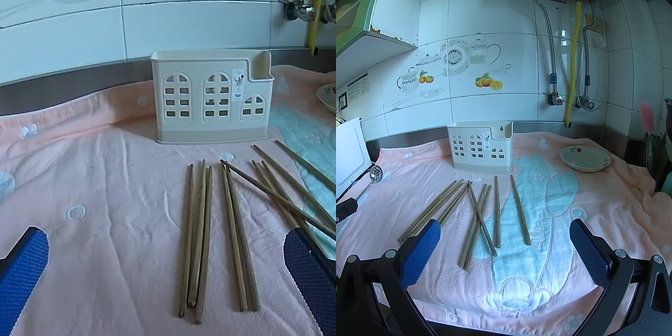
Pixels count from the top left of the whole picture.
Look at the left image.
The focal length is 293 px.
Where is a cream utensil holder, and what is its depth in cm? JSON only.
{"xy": [213, 97], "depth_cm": 44.2}
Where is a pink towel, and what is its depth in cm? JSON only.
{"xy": [92, 202], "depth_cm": 36.3}
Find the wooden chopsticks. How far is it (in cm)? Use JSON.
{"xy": [240, 221], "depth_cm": 31.5}
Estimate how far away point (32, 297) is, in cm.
23.6
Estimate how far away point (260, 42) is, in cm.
61.0
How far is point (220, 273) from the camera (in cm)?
26.2
